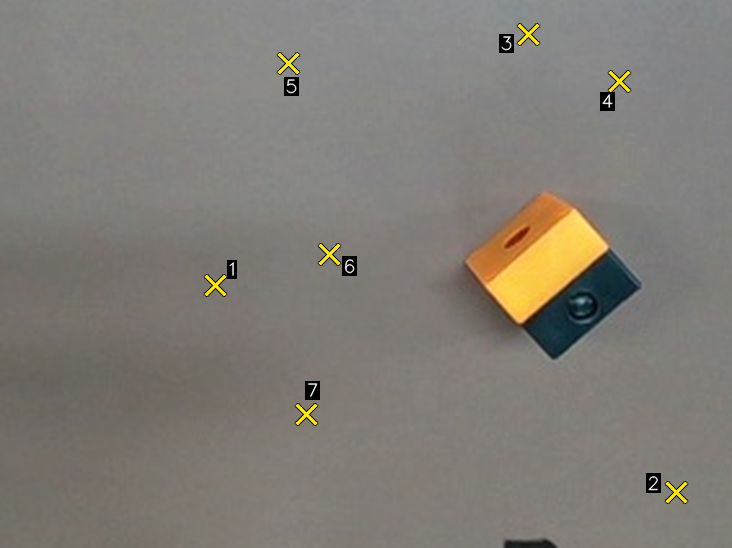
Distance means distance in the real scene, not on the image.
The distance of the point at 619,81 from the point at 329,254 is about 221 mm.
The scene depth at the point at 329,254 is 674 mm.
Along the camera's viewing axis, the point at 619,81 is 661 mm out.
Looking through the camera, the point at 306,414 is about 698 mm away.
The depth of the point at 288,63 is 643 mm.
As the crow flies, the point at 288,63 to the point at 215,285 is 157 mm.
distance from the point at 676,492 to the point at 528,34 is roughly 334 mm
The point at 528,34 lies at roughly 650 mm from the camera.
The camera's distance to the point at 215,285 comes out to 673 mm.
